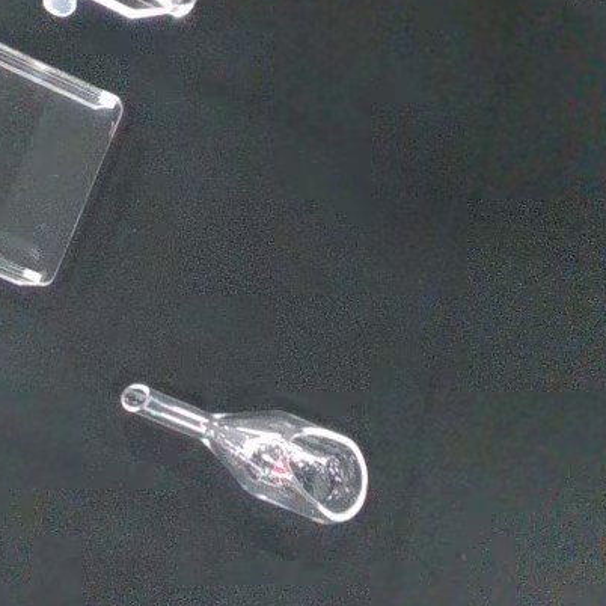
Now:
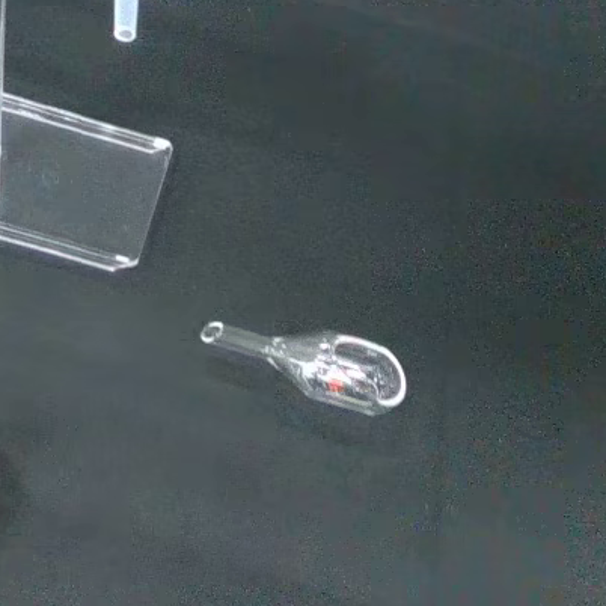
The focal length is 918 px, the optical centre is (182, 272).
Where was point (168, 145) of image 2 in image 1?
[117, 103]
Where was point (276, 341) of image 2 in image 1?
[217, 418]
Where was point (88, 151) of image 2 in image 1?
[9, 100]
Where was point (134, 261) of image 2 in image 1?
[49, 278]
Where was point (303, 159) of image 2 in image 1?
[295, 138]
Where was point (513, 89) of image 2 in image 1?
[576, 58]
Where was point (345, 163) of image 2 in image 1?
[348, 149]
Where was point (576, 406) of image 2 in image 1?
[564, 517]
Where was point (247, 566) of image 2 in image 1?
out of view
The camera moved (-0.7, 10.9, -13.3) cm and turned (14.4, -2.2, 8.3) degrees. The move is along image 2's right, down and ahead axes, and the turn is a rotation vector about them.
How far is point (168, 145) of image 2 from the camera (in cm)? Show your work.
In image 1: (117, 103)
Lens distortion: small
Corrected for the turn = (117, 103) rotated by (-14.4, 2.2, -8.3) degrees = (146, 343)
Shift in y = 343 − 145 = 198 px
Pixels from centre = 343 − 272 = 71 px
Depth = (focal length × move down − pixels from centre × move ahead) ÷ shift = (918 × 10.9 − 71 × (-13.3)) ÷ 198 = (10006.2 − (-944.3)) ÷ 198 = 10950.5 ÷ 198 = 55.3 cm
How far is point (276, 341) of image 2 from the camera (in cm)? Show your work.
In image 1: (217, 418)
Lens distortion: small
Corrected for the turn = (217, 418) rotated by (-14.4, 2.2, -8.3) degrees = (296, 660)
Shift in y = 660 − 341 = 319 px
Pixels from centre = 660 − 272 = 388 px
Depth = (focal length × move down − pixels from centre × move ahead) ÷ shift = (918 × 10.9 − 388 × (-13.3)) ÷ 319 = (10006.2 − (-5160.4)) ÷ 319 = 15166.6 ÷ 319 = 47.5 cm
